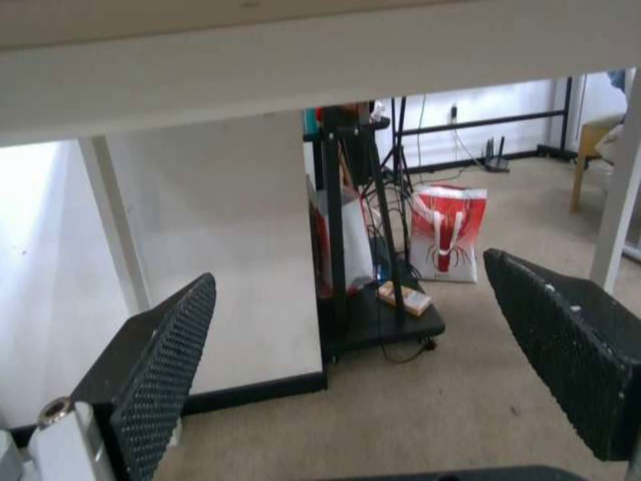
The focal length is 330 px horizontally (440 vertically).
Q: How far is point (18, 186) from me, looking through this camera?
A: roughly 74.7cm
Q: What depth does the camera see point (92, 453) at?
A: roughly 6.0cm
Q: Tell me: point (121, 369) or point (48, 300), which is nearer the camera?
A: point (121, 369)
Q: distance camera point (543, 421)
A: roughly 82.9cm
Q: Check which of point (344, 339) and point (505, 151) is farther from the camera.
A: point (505, 151)
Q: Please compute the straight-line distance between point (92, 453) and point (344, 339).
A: roughly 101.0cm
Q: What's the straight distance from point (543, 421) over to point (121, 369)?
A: roughly 102.8cm
